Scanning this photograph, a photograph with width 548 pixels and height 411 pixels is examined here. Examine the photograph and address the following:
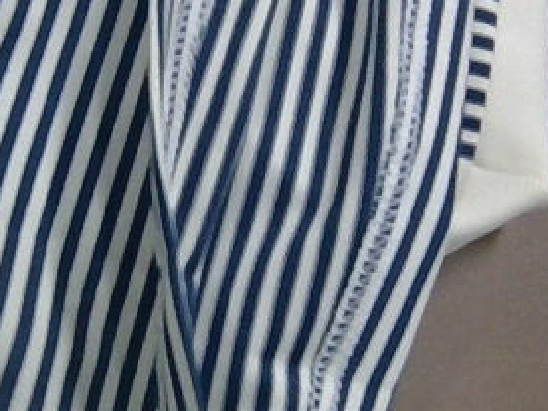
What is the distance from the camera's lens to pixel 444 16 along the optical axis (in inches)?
8.69

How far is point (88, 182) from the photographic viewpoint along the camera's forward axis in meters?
0.186

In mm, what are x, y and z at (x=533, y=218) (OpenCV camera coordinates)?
(63, 3, 234)

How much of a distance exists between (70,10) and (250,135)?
47mm

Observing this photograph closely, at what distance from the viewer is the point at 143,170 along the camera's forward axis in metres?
0.190

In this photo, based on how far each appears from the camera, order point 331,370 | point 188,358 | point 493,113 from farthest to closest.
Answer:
1. point 493,113
2. point 331,370
3. point 188,358

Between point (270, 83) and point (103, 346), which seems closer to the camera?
point (103, 346)

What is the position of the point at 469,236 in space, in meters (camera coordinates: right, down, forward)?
(0.044, 0.007, 0.216)

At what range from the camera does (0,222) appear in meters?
0.178

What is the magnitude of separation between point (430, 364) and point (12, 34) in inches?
4.65

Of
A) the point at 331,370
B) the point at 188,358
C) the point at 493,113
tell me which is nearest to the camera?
the point at 188,358

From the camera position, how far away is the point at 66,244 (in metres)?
0.182

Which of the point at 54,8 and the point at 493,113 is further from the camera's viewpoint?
the point at 493,113

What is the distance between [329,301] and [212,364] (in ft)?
0.095

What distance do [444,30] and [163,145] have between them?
0.246ft

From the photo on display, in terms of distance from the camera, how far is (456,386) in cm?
21.5

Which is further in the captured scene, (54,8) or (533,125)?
(533,125)

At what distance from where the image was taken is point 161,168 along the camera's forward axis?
0.186 metres

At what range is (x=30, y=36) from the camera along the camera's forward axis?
18.8 centimetres

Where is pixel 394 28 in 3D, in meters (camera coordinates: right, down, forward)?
(0.027, -0.040, 0.214)

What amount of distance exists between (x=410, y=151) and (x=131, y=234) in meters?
0.066

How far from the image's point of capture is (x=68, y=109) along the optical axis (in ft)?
0.616

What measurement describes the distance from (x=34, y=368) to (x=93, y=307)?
0.017m
